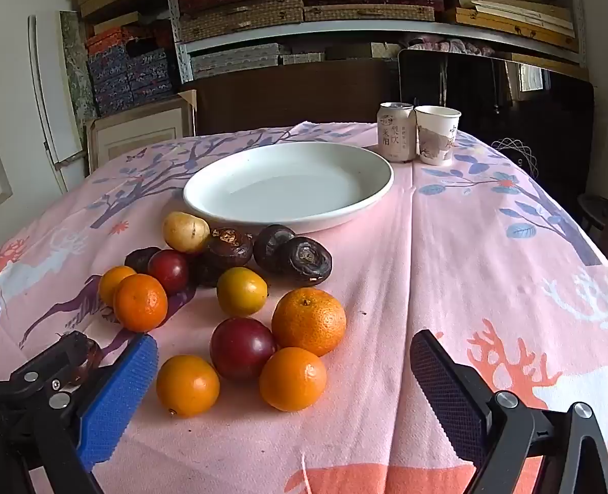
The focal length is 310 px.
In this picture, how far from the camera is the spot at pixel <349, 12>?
984 millimeters
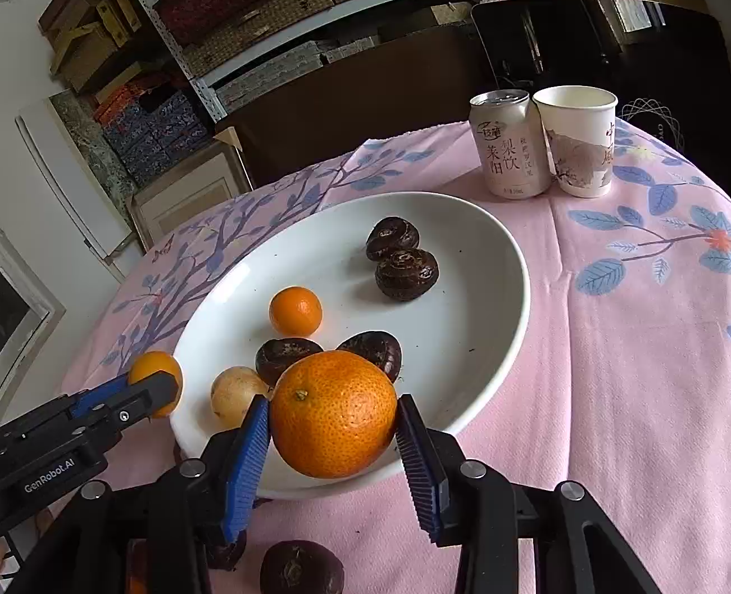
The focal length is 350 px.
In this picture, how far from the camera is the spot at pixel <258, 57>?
912 millimeters
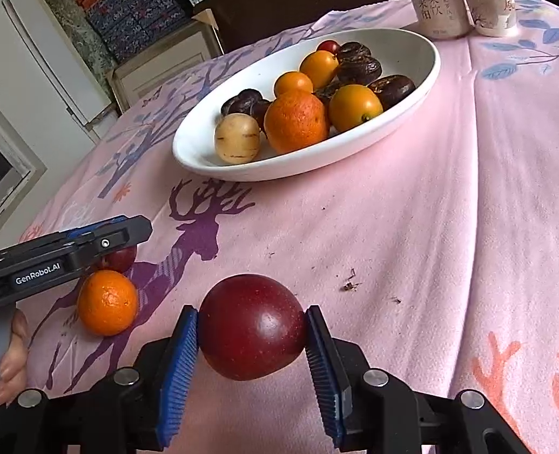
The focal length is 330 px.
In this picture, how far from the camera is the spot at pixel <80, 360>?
202 millimeters
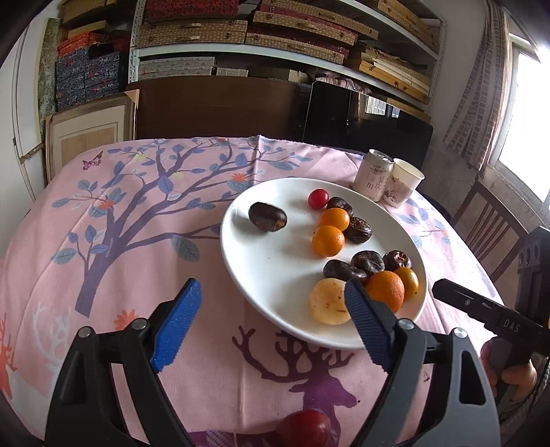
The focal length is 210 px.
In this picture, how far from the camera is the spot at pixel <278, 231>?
264 millimeters
